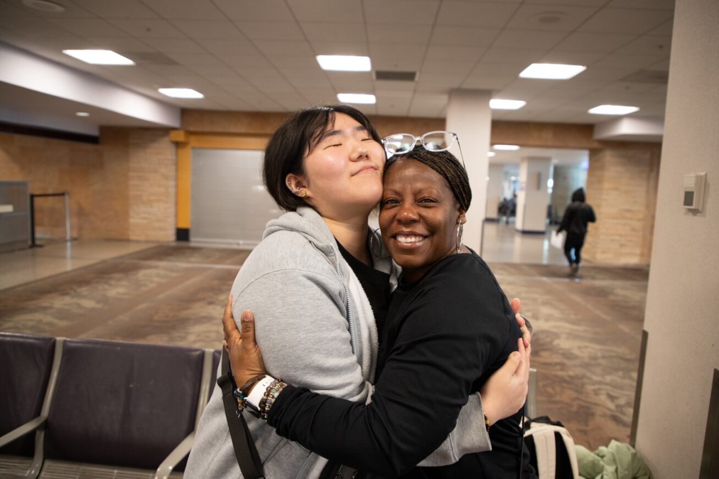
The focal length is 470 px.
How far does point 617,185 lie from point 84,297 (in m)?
13.2

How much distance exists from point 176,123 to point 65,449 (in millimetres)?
12162

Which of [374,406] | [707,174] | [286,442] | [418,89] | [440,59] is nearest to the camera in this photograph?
[374,406]

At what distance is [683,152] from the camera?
2.14m

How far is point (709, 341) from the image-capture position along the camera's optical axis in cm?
189

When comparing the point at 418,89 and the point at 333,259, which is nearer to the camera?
the point at 333,259

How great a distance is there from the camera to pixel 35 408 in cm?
233

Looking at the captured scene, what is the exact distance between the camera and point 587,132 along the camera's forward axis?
13.0m

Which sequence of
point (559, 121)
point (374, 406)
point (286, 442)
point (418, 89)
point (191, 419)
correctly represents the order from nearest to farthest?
point (374, 406)
point (286, 442)
point (191, 419)
point (418, 89)
point (559, 121)

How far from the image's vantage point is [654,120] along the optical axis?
1145cm

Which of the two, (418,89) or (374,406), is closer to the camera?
(374,406)

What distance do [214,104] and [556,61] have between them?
8.46 metres

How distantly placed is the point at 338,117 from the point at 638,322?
22.9ft

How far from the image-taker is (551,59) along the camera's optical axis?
6.70 m

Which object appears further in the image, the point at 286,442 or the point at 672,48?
the point at 672,48

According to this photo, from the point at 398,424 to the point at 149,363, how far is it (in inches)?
73.3

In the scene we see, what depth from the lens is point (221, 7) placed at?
5172 millimetres

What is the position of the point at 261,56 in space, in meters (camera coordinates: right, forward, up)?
(-1.50, 7.13, 2.80)

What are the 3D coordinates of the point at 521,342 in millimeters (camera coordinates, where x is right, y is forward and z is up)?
(402, 1157, -255)

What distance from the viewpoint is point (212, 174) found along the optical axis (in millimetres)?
14094

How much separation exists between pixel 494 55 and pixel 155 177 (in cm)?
1062

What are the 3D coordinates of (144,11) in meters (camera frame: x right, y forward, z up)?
(-2.48, 5.39, 2.63)

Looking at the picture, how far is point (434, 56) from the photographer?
268 inches
